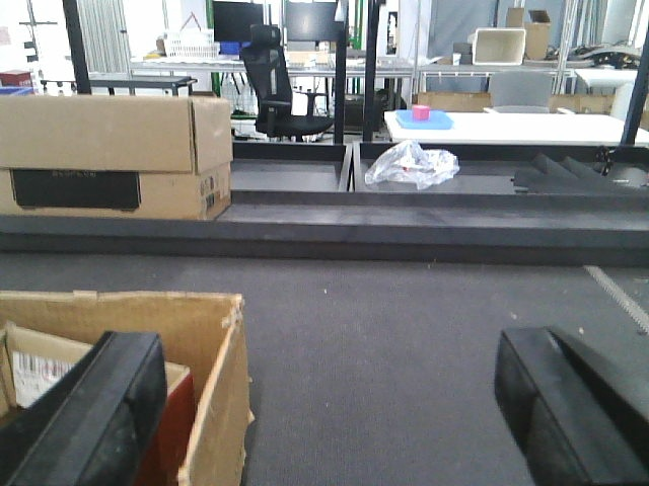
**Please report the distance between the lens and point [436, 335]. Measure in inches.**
29.1 inches

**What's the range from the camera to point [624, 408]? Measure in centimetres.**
7.9 centimetres

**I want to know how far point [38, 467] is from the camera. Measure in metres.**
0.068 metres

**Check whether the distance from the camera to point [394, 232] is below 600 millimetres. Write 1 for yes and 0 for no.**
0

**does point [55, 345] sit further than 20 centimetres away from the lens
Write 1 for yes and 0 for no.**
1

